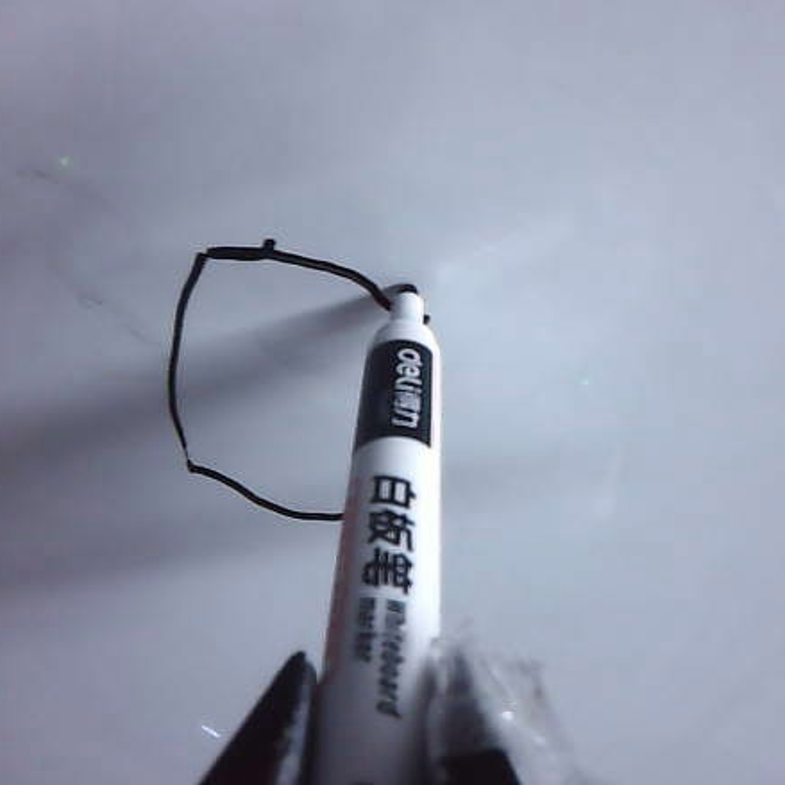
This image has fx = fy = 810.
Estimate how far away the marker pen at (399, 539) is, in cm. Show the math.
Actual size ≈ 1.2 cm
Edges: (341, 533), (439, 544)
Size in the image = √((439 - 341)² + (544 - 533)²) = 99 px
Depth = focal length × actual size / size in the image = 810 × 1.2 / 99 = 9.8 cm
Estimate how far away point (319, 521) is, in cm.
22.4
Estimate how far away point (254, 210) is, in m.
0.186
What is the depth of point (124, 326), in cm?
20.8
